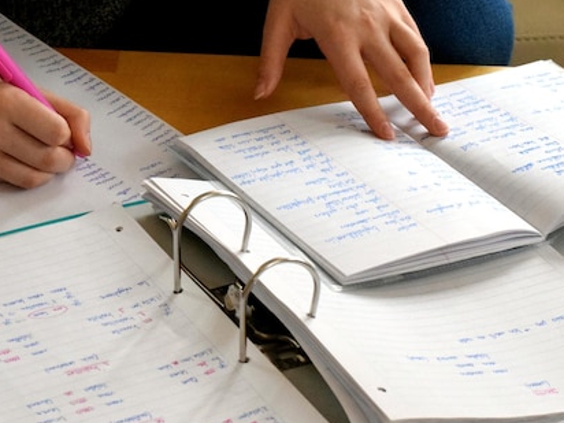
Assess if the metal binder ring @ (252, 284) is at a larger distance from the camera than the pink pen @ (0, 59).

no

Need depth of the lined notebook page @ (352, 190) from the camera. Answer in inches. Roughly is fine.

roughly 40 inches

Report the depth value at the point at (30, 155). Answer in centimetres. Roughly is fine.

roughly 105 centimetres

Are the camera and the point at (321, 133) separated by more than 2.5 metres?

no

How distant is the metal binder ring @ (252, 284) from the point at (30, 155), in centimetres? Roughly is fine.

roughly 23 centimetres

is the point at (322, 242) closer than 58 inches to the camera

yes

